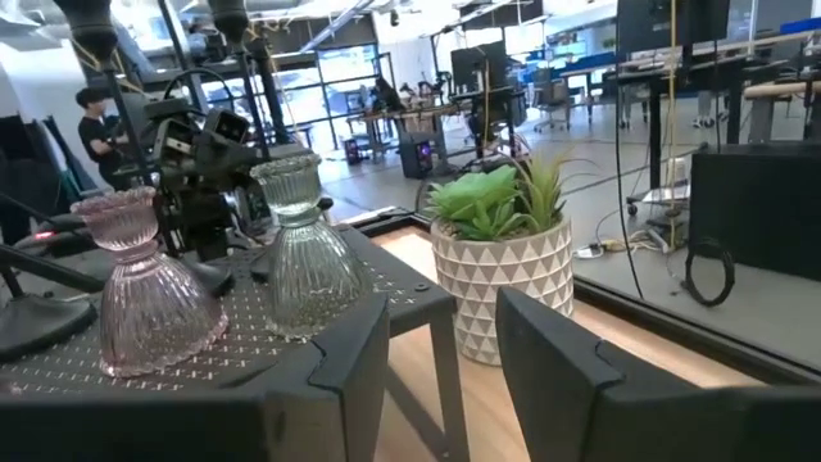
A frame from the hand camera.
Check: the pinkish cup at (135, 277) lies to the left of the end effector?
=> yes
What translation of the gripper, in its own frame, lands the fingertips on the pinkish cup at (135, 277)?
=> left by 15.9 cm, then down by 4.6 cm, then forward by 10.7 cm
